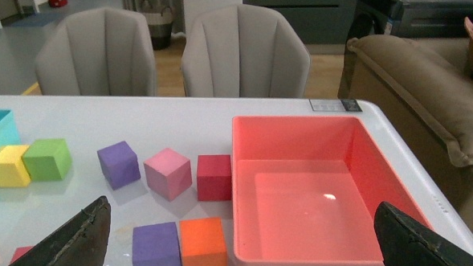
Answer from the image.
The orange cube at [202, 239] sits 35.0 cm from the gripper's fingertips.
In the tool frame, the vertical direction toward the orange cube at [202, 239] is down.
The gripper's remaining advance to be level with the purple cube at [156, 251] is 21.2 cm.
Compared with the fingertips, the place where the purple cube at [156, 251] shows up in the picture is lower.
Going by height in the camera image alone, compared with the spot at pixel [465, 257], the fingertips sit higher.
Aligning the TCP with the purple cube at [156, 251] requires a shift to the left.
